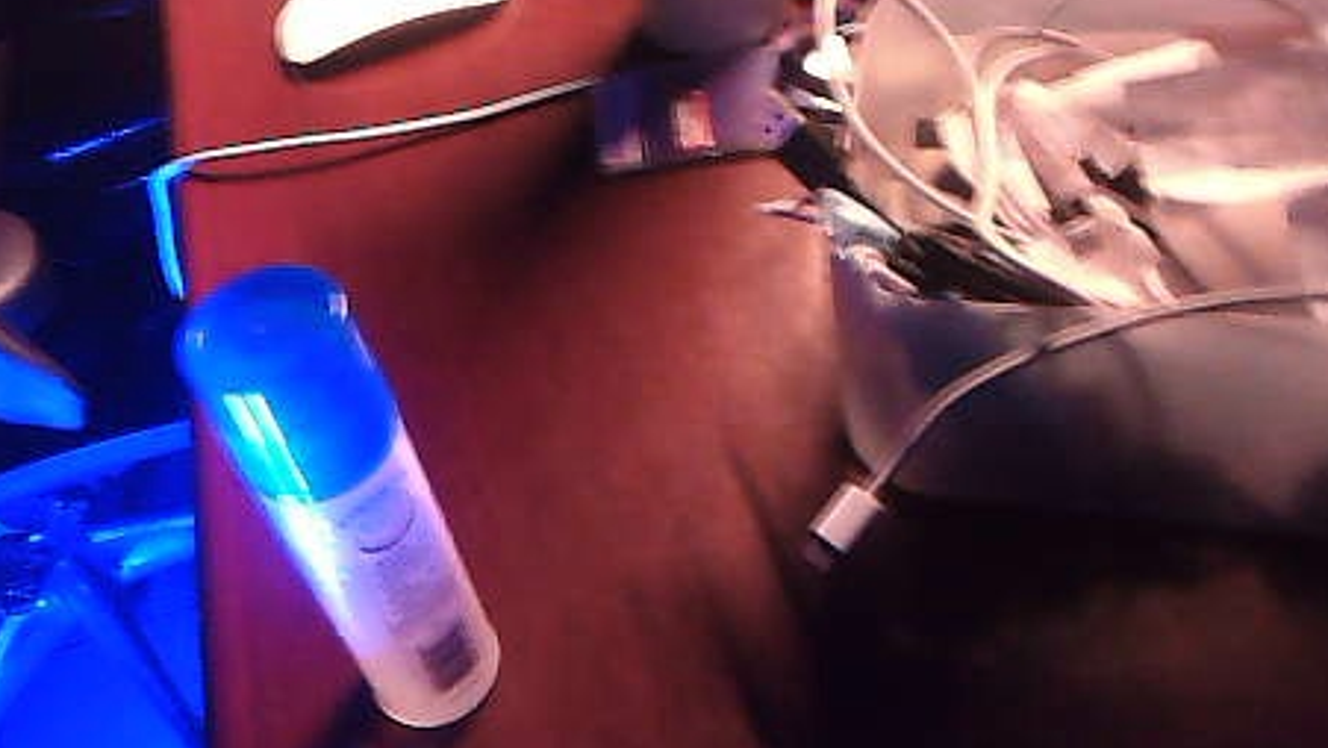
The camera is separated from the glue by 12 in.
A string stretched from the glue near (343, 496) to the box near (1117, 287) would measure 8 in.
